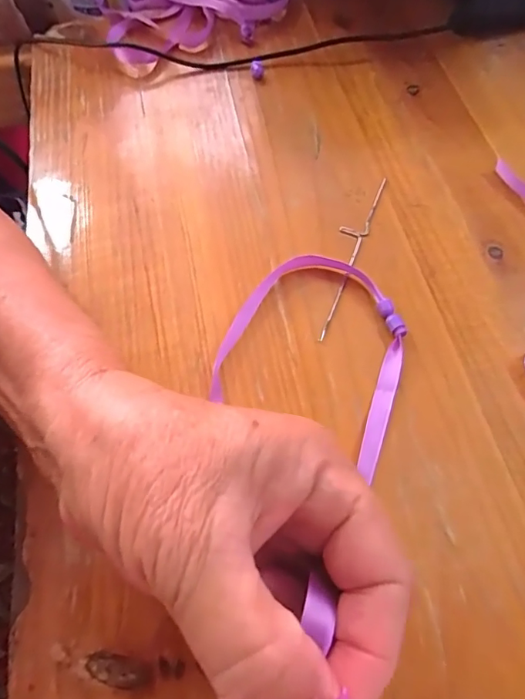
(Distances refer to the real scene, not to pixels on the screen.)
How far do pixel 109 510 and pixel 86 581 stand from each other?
10.5 centimetres

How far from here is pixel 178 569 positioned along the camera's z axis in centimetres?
11.7

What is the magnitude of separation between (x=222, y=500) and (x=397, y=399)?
0.134m

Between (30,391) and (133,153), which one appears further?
(133,153)

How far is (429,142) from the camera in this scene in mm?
323

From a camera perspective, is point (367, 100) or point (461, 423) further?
point (367, 100)

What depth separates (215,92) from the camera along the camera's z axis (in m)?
0.349

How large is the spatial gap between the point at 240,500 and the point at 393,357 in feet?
0.476

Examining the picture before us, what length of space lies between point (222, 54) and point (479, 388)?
31.3 centimetres

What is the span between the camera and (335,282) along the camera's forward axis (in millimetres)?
272

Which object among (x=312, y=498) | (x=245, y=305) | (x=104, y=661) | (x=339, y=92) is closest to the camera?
(x=312, y=498)

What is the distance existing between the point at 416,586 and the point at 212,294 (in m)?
0.172

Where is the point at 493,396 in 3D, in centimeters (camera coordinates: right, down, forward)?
(11.6, 2.4, 24.0)

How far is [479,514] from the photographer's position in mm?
213

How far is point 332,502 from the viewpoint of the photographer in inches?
5.38

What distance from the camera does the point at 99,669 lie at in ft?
0.640

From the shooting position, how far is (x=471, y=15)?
0.362 metres

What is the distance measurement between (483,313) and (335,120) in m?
0.177

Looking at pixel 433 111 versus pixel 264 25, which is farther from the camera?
pixel 264 25

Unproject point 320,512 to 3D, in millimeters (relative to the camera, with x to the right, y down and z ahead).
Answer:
(17, 46, 138)

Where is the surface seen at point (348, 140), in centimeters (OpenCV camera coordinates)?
(6.0, -14.5, 32.8)

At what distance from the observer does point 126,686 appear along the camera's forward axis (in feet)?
0.630

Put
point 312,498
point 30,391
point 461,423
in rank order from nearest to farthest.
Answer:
point 312,498, point 30,391, point 461,423
